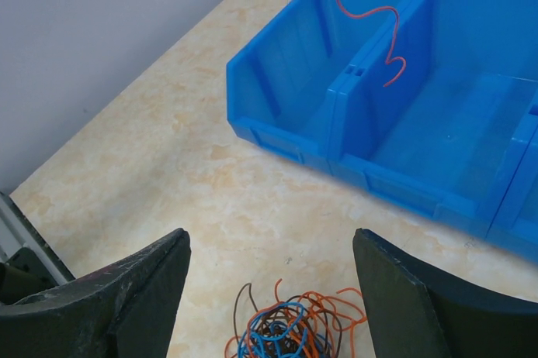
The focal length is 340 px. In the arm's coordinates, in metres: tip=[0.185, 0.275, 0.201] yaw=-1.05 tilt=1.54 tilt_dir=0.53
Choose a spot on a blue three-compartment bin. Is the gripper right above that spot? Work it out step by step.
Blue three-compartment bin: pixel (474, 142)
Going straight down, the gripper lands at: (341, 340)
Offset right in the picture ~ 0.166 m
Offset up in the picture ~ 0.181 m
Picture right, in the arm's axes = (cos(yaw), sin(yaw)) = (cos(-1.05), sin(-1.05)) = (0.498, -0.867)
Picture up, in the arm's axes = (-sin(yaw), cos(yaw)) = (0.867, 0.498)
Move = offset right * picture right + offset up * picture up = 0.166 * (0.498, -0.867) + 0.181 * (0.867, 0.498) = (0.240, -0.054) m
New position = tip + move = (0.185, 0.275) + (0.240, -0.054) = (0.425, 0.221) m
Length of the move = sqrt(0.240**2 + (-0.054)**2) = 0.246 m
Lined up (within 0.02 m)? 0.246 >= 0.02, so no
